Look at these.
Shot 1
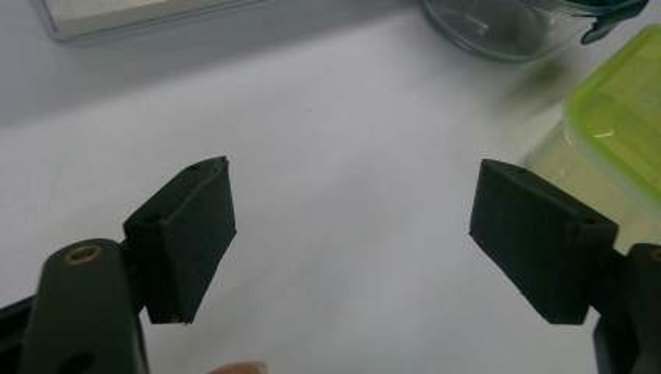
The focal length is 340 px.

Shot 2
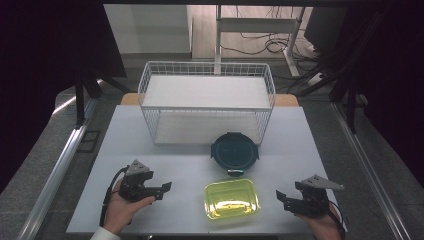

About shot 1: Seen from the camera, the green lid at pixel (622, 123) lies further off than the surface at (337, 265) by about 8.9 centimeters.
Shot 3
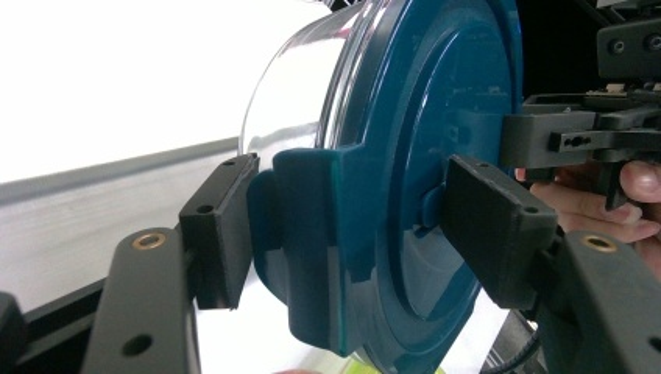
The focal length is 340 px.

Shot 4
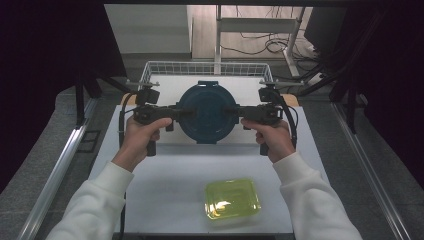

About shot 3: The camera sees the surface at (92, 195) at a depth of 31.3 centimeters.
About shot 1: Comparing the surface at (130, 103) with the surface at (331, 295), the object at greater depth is the surface at (130, 103).
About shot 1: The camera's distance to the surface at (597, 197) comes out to 21.4 centimeters.
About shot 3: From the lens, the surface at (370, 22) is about 8.6 centimeters away.
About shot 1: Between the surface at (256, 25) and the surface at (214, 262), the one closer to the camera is the surface at (214, 262).
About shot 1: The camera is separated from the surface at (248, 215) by 16.4 centimeters.
